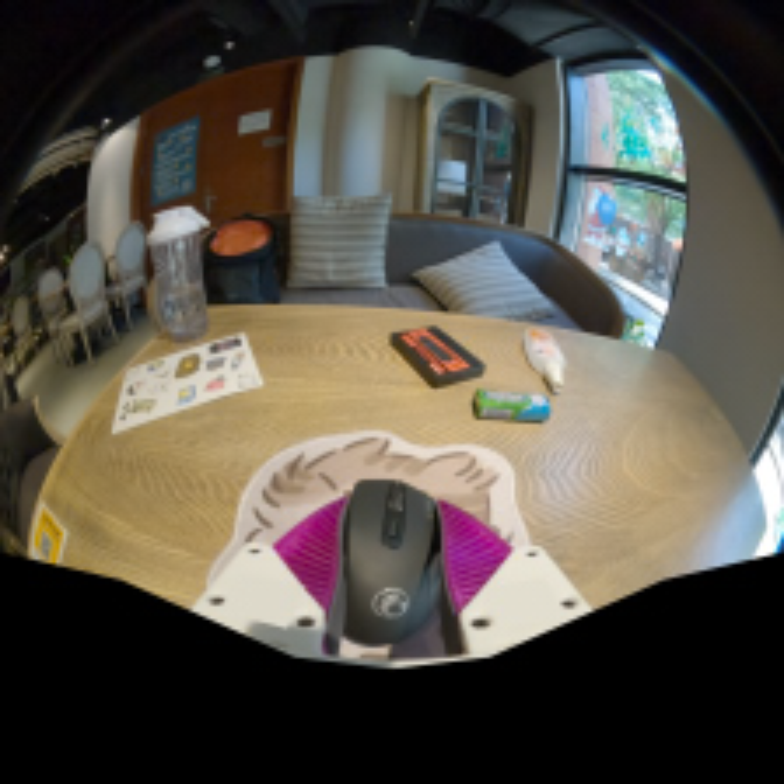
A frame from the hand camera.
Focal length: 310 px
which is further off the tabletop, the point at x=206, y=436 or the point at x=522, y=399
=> the point at x=522, y=399
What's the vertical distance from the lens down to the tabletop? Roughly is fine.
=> 21 cm
